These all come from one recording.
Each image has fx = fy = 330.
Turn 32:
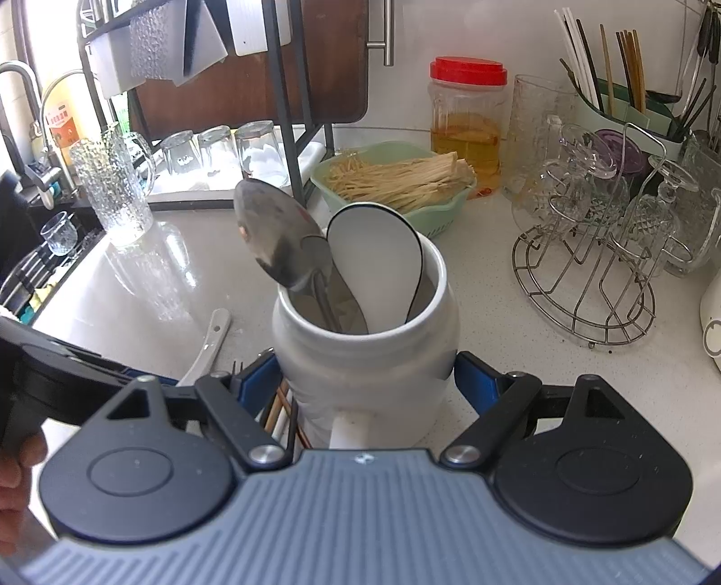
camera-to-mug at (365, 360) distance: 97 mm
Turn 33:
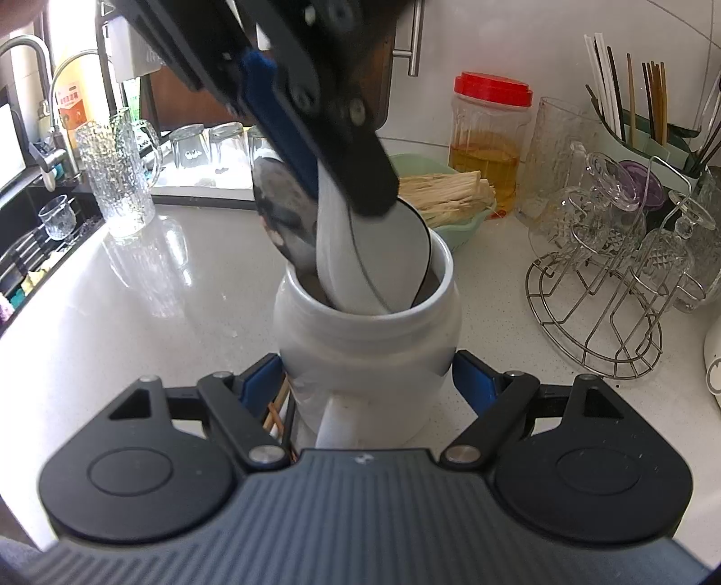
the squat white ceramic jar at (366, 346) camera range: 102 mm
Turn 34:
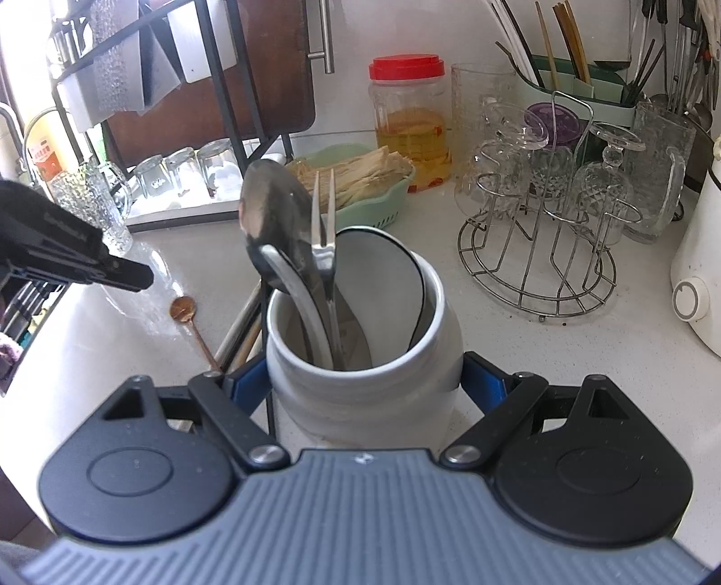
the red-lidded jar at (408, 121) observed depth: 365 mm
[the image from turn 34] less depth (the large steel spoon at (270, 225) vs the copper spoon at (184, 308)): The large steel spoon
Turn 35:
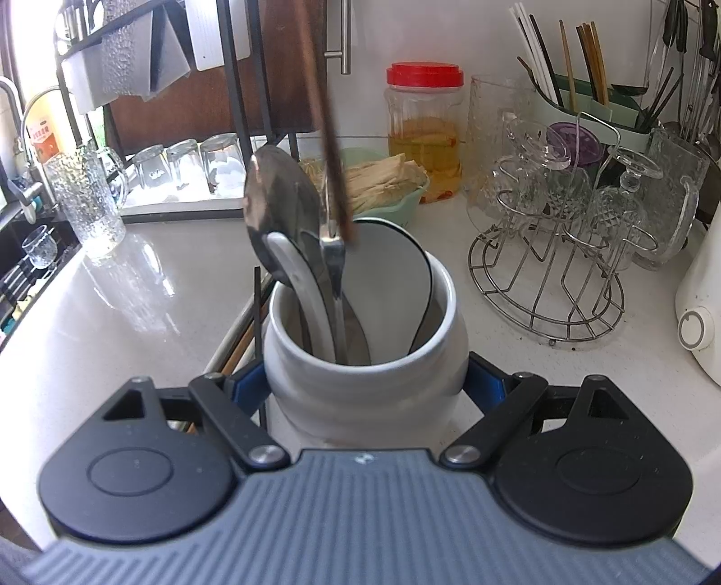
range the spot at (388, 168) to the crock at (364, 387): 227 mm
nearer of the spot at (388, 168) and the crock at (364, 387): The crock at (364, 387)
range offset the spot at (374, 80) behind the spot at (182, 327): 136 mm
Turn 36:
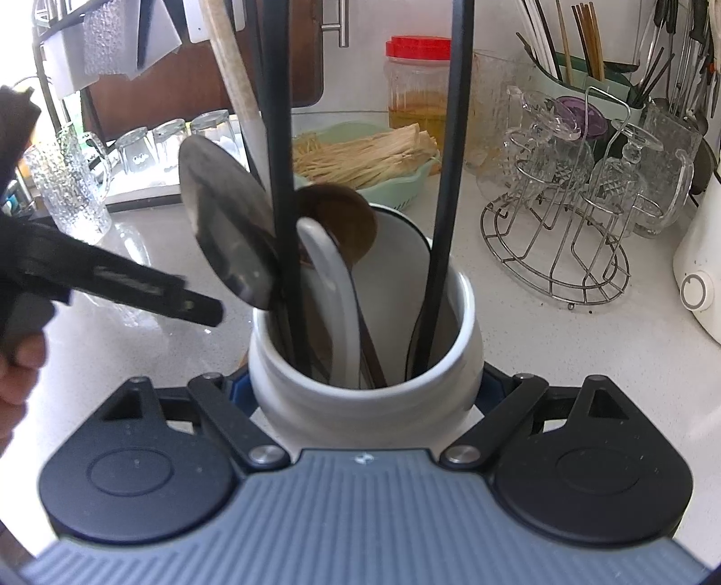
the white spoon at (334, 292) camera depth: 84 mm
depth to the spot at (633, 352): 209 mm
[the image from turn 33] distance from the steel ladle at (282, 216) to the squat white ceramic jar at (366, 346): 50 mm
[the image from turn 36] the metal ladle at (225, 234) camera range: 77 mm
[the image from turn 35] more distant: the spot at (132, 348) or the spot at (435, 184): The spot at (435, 184)
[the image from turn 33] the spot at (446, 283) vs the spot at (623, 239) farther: The spot at (623, 239)
